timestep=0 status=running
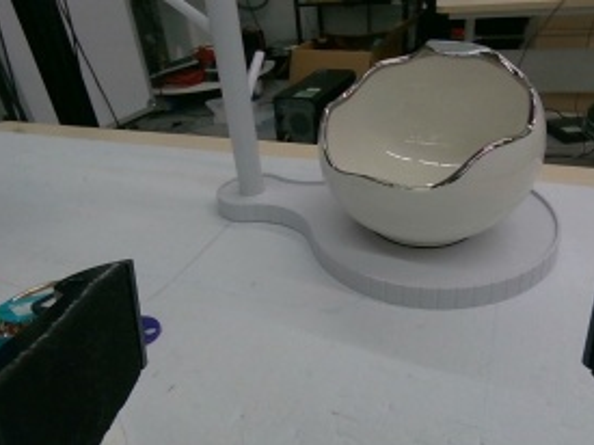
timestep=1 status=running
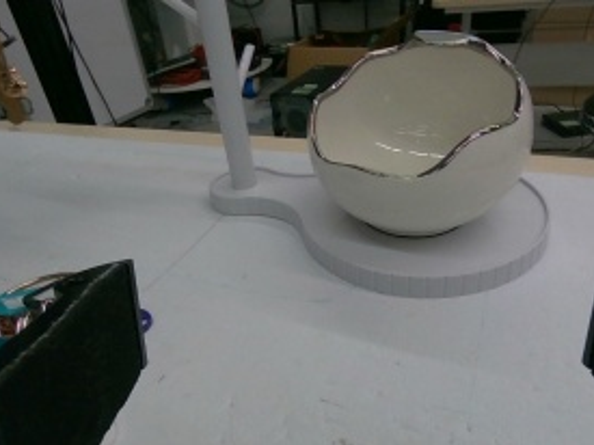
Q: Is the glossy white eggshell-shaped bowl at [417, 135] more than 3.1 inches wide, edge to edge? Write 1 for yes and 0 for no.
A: 1
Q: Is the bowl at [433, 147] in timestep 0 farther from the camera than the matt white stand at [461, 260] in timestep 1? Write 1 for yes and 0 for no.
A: 1
